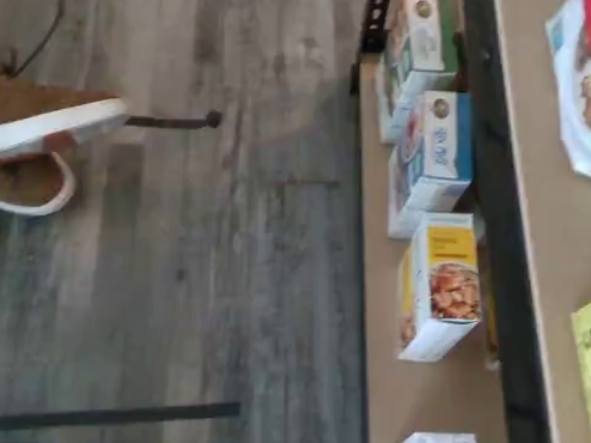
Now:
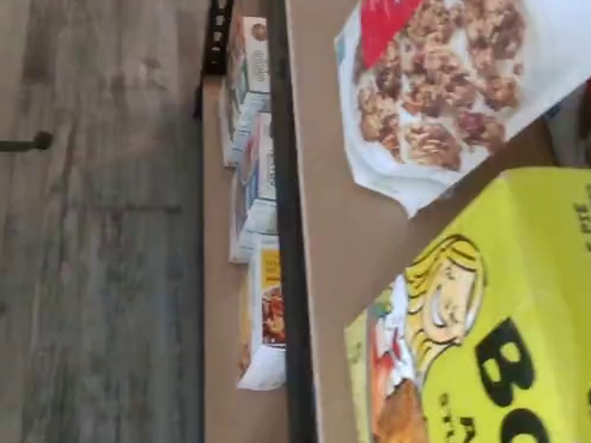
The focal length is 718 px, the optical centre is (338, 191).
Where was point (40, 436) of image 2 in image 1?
[218, 393]
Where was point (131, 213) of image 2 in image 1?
[293, 187]
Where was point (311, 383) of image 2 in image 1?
[538, 364]
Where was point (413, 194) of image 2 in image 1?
out of view
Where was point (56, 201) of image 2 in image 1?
[227, 176]
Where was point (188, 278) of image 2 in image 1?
[347, 250]
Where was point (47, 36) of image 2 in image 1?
[214, 19]
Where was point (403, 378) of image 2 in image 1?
out of view
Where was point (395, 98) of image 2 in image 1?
out of view
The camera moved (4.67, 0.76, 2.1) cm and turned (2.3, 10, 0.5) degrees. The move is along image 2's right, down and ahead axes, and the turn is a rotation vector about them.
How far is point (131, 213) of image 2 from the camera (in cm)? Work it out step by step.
In image 1: (293, 187)
Lens distortion: small
Corrected for the turn = (293, 187) rotated by (-2.3, -10, -0.5) degrees = (164, 217)
Disparity in x = 164 - 131 = 33 px
Pixels from centre = 164 - 338 = -174 px
Depth = (focal length · move right - pixels from centre · move ahead) / disparity = (718 · 4.67 - (-174) · 2.1) / 33 = (3353.06 - (-365.4)) / 33 = 3718.46 / 33 = 112.7 cm
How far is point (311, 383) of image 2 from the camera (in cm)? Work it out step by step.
In image 1: (538, 364)
Lens distortion: small
Corrected for the turn = (538, 364) rotated by (-2.3, -10, -0.5) degrees = (411, 388)
Disparity in x = 411 - 311 = 100 px
Pixels from centre = 411 - 338 = 73 px
Depth = (focal length · move right - pixels from centre · move ahead) / disparity = (718 · 4.67 - 73 · 2.1) / 100 = (3353.06 - 153.3) / 100 = 3199.76 / 100 = 32.0 cm
